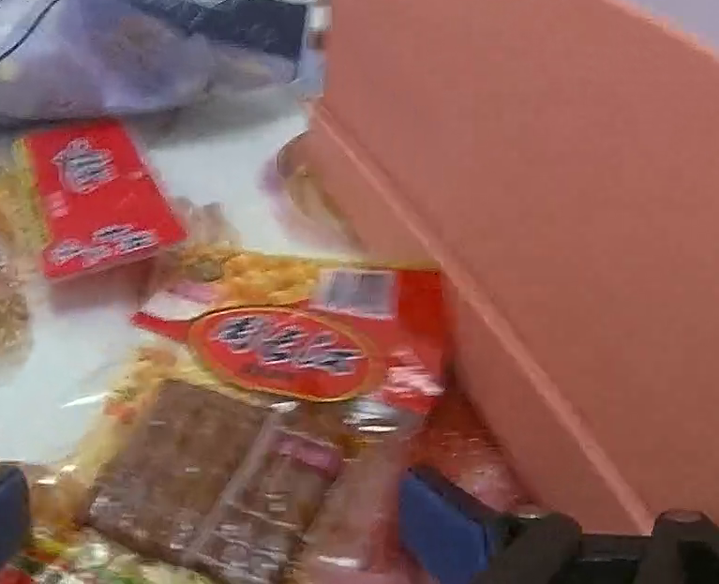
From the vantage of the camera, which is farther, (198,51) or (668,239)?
(198,51)

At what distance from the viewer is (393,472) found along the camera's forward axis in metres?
0.183

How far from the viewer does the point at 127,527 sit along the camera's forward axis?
0.156m

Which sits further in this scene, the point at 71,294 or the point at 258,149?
the point at 258,149

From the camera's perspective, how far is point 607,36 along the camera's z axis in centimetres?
12.2

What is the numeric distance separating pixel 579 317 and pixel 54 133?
232 millimetres

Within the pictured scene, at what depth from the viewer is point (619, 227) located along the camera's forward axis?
0.132 m

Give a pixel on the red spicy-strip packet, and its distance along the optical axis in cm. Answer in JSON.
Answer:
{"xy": [279, 414], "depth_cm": 19.1}

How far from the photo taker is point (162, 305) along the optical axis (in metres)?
0.217

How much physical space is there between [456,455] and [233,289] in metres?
0.089

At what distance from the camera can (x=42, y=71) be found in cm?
26.1

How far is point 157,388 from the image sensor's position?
0.624 ft

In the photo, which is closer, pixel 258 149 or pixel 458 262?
pixel 458 262

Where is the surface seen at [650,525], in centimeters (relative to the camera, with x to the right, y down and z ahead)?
(6.3, 4.7, 13.2)

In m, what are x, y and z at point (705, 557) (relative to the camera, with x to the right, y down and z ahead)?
(0.049, 0.035, 0.083)

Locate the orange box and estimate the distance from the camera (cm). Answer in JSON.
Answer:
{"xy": [624, 219], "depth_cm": 13.0}

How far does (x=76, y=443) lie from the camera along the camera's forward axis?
0.566 feet

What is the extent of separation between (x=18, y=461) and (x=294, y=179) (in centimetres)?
16.6

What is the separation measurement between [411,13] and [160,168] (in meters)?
0.137
